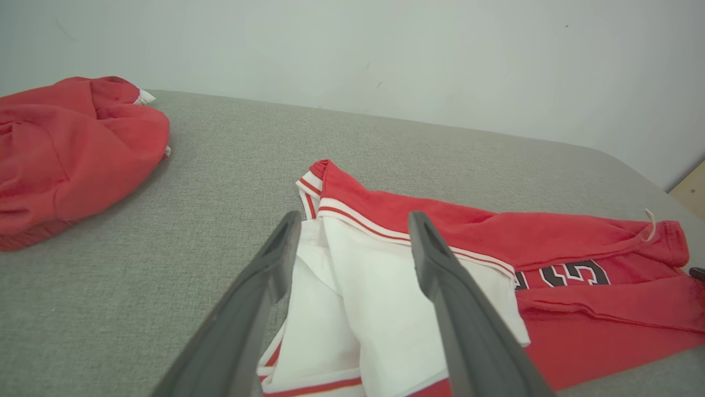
Range to pixel (530, 232), in cm? Roughly is fine.
=> 24 cm.
distance from pixel (530, 232) to pixel (68, 222), in cm? Roughly is fine.
=> My estimate is 36 cm.
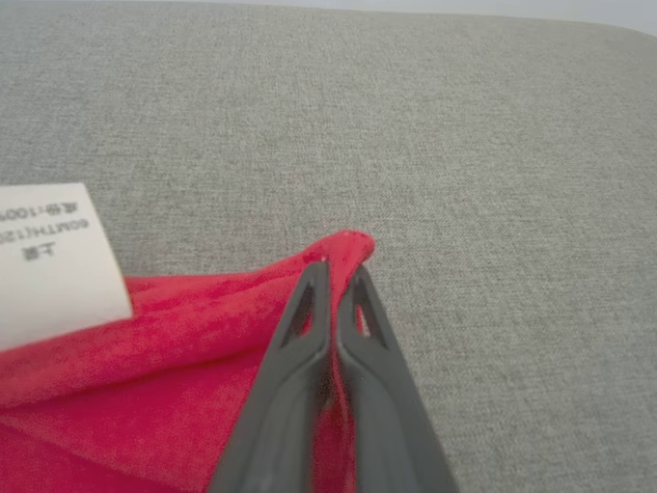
Range to pixel (379, 107), in cm? Roughly is fine.
=> 21 cm.
distance from pixel (146, 262) to pixel (123, 176), in cm? Roughly is fine.
=> My estimate is 4 cm.
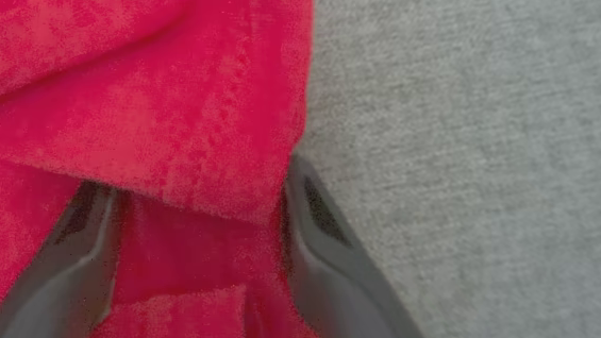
Range to pixel (420, 270), in cm? Roughly is fine.
=> 10 cm.
distance from pixel (524, 175) to pixel (420, 270), in cm? Roughly is fine.
=> My estimate is 3 cm.
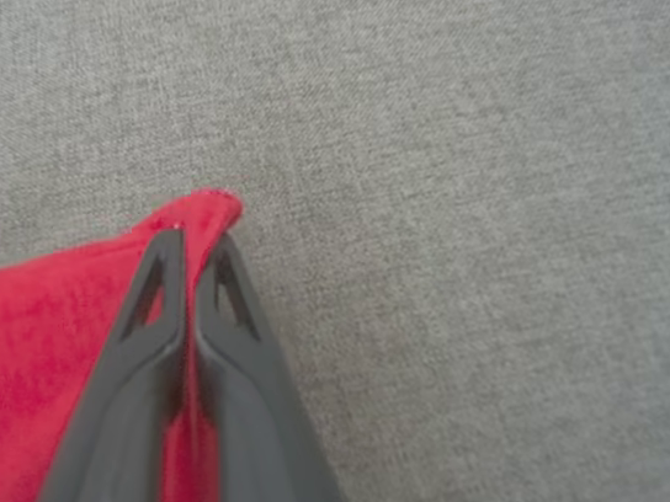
Range to pixel (57, 68), in cm? Roughly is fine.
=> 13 cm.
distance from pixel (243, 366) to pixel (52, 22), in cm? Roughly is fine.
=> My estimate is 11 cm.
